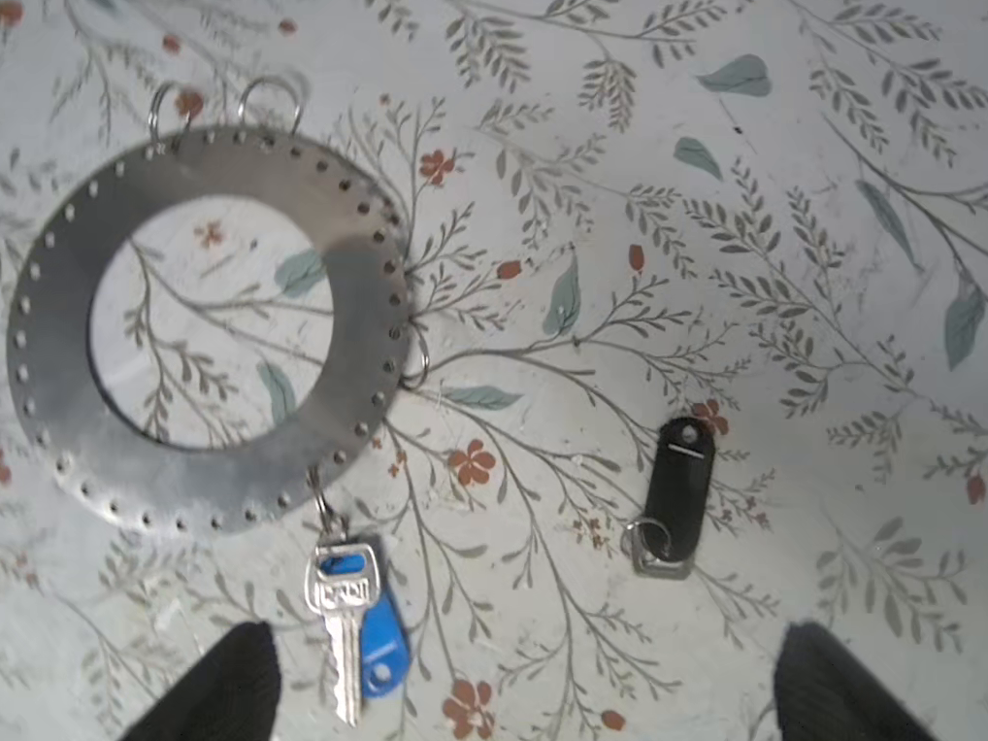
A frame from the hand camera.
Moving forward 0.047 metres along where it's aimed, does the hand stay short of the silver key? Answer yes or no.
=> Yes
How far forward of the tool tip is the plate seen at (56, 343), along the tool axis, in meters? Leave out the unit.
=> 0.138
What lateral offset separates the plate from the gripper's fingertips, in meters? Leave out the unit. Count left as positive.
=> 0.164
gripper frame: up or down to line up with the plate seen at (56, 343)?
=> down
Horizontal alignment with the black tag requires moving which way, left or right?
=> right
